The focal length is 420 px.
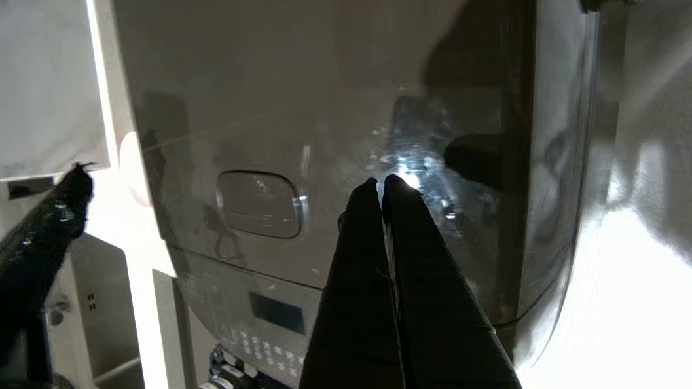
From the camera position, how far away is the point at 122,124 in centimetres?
70.3

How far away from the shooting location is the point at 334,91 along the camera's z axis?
0.512ft

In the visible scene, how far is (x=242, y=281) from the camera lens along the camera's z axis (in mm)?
231

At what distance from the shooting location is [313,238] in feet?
0.607

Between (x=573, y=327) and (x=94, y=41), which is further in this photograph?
(x=94, y=41)

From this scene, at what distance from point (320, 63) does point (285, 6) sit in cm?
2.6

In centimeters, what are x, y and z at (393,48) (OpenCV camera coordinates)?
(1.5, -4.7, 13.6)

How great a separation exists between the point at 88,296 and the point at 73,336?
0.119 m

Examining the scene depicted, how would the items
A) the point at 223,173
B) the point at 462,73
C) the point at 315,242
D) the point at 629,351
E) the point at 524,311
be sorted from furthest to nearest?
the point at 629,351
the point at 223,173
the point at 315,242
the point at 524,311
the point at 462,73

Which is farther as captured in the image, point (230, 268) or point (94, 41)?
point (94, 41)

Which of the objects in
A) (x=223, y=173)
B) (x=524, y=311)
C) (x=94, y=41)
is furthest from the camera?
(x=94, y=41)

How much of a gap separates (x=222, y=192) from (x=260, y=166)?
0.119 feet

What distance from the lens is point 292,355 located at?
0.221 m

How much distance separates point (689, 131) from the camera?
0.808 feet

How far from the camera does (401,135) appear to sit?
14.4cm

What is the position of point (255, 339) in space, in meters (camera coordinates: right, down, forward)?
(-0.052, 0.083, 0.241)

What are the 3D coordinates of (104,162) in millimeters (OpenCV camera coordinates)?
(-396, -53, 700)

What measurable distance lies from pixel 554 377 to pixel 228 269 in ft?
0.875

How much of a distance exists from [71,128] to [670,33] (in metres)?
0.735

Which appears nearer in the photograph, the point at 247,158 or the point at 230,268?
the point at 247,158

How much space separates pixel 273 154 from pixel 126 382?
4.580 ft

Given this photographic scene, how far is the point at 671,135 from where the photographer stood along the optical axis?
0.252m

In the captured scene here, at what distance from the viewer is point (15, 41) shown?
591 millimetres
